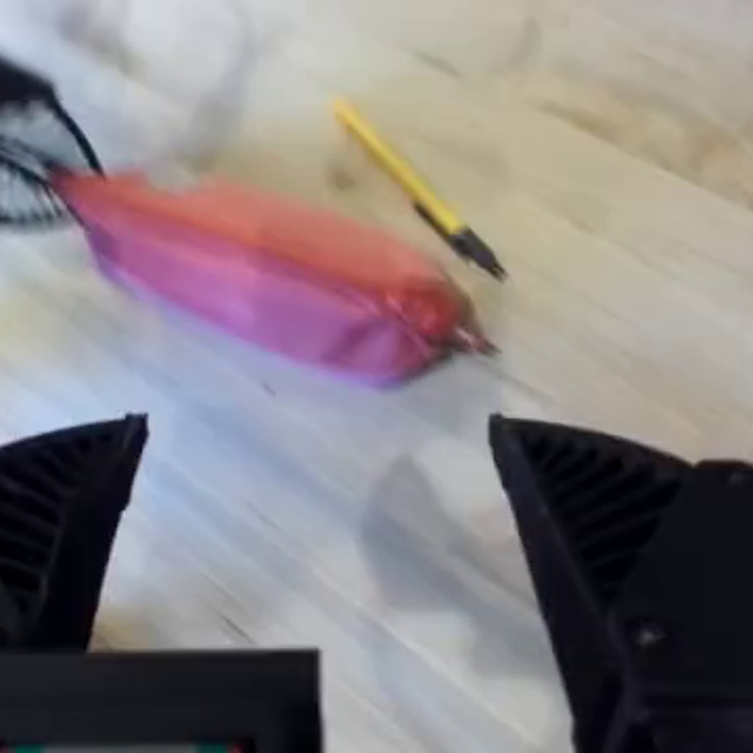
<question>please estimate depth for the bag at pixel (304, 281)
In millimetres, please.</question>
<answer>364</answer>
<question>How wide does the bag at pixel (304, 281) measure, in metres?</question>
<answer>0.075</answer>
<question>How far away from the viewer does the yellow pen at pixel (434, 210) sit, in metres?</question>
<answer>0.421</answer>
